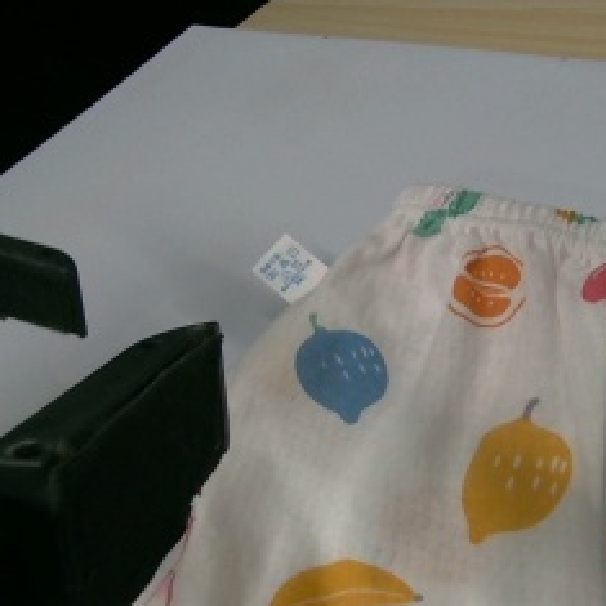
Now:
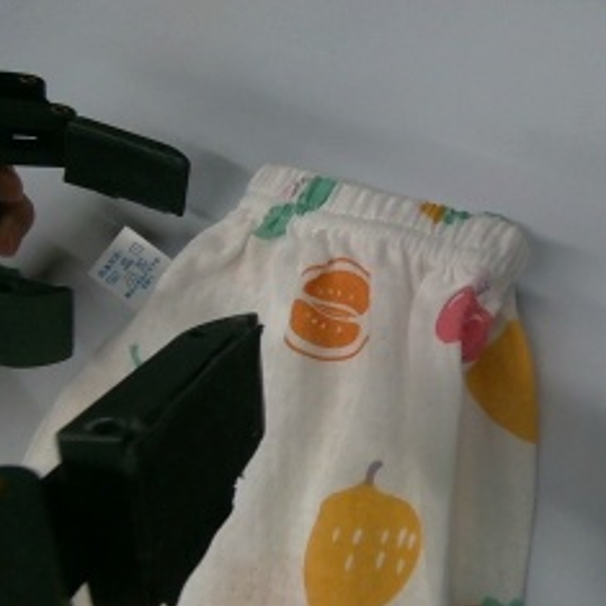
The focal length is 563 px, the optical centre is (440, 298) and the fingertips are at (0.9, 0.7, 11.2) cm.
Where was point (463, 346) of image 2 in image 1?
out of view
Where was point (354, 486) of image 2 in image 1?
[513, 420]
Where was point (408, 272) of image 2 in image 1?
[552, 256]
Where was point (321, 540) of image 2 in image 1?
[482, 467]
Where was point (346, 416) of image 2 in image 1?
[499, 371]
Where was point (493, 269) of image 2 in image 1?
out of view
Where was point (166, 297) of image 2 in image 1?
[339, 278]
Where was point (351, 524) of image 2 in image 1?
[511, 452]
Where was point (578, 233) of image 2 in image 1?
out of view
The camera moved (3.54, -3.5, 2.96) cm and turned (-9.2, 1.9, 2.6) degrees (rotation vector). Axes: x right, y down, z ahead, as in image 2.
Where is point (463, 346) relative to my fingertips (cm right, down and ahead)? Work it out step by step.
Same point in image 1: out of view, so can't triangulate
Depth by eye ≈ 12.4 cm
Right of the camera = (x − centre x) × depth / focal length = (463 − 440) × 12.4 / 563 = 0.5 cm
Down from the camera = (y − centre y) × depth / focal length = (346 − 298) × 12.4 / 563 = 1.1 cm
From the fingertips = (right, down, depth) − fingertips = (0.5, 1.1, 12.4) − (0.9, 0.7, 11.2) = (-0.4, 0.4, 1.2) cm
If I closed now, would that point be between the fingertips? maybe
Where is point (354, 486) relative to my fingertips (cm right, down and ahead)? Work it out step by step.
Same point in image 1: (513, 420)
Lens distortion: small
Corrected for the turn = (513, 420) rotated by (9.2, -1.9, -2.6) degrees = (496, 325)
Disparity in y = 325 − 486 = -161 px
Pixels from centre = 325 − 298 = 27 px
Depth = (focal length × move down − pixels from centre × move ahead) / disparity = (563 × (-3.5) − 27 × 2.96) / (-161) = (-1970.5 − 79.92) / (-161) = -2050.42 / (-161) = 12.7 cm
Right of the camera = (x − centre x) × depth / focal length = (354 − 440) × 12.7 / 563 = -1.9 cm
Down from the camera = (y − centre y) × depth / focal length = (486 − 298) × 12.7 / 563 = 4.2 cm
From the fingertips = (right, down, depth) − fingertips = (-1.9, 4.2, 12.7) − (0.9, 0.7, 11.2) = (-2.8, 3.5, 1.5) cm
If I closed now, would that point be between the fingertips? no
